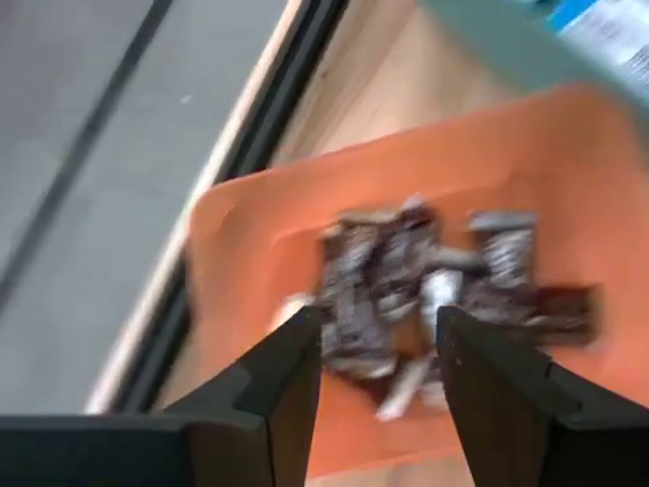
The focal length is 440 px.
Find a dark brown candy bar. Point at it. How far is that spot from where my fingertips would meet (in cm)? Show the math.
Where the fingertips would meet: pixel (381, 324), depth ≈ 11.0 cm
Dark brown candy bar: pixel (503, 229), depth ≈ 21.8 cm
Forward = object depth − fingertip depth = 21.8 − 11.0 = 10.8 cm
Right of the fingertips ≈ 7.1 cm
Down from the fingertips ≈ -2.8 cm
Straight-line distance = √(forward² + right² + down²) = √(10.8² + 7.1² + (-2.8)²) = 13.2 cm
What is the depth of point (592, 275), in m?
0.21
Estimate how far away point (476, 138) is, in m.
0.19
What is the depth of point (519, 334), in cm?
19.9
